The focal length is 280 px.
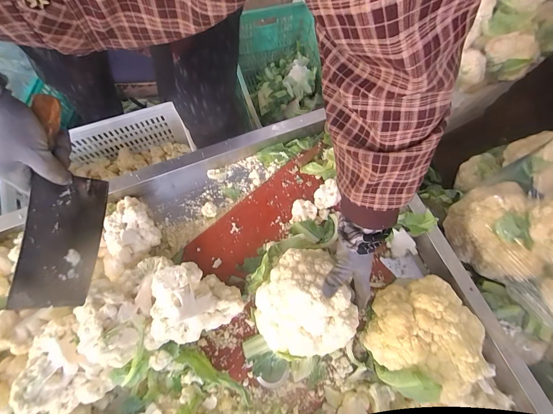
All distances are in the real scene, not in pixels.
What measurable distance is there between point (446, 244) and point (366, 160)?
1.146 ft

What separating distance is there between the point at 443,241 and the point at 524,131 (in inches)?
27.93

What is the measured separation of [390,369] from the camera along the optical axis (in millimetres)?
438

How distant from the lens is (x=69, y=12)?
0.21 meters

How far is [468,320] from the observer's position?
422 millimetres

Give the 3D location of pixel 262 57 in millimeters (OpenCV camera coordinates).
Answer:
(-58, -628, 1159)

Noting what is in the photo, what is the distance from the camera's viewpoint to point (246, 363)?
19.67 inches

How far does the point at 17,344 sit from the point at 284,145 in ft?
1.99

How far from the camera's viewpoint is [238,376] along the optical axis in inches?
19.35

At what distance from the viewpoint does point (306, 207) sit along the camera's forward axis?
575 mm

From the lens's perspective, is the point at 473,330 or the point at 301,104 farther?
the point at 301,104

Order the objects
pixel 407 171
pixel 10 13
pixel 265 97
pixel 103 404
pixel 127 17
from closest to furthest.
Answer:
1. pixel 10 13
2. pixel 127 17
3. pixel 407 171
4. pixel 103 404
5. pixel 265 97

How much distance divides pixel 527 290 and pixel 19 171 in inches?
33.10

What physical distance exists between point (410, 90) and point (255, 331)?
0.46 m

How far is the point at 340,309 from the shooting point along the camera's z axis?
41.1 centimetres

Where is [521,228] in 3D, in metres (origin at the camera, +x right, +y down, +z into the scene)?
(0.449, 0.039, 0.514)

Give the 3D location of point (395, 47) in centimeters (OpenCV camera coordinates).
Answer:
(8.1, -10.9, 19.0)

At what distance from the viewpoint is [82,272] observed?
374 mm

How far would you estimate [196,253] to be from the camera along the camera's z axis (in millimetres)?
570

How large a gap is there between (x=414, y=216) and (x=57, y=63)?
999mm

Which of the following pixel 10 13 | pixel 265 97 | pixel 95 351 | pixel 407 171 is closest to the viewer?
pixel 10 13

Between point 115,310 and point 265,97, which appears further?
point 265,97

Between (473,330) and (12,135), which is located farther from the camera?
(473,330)
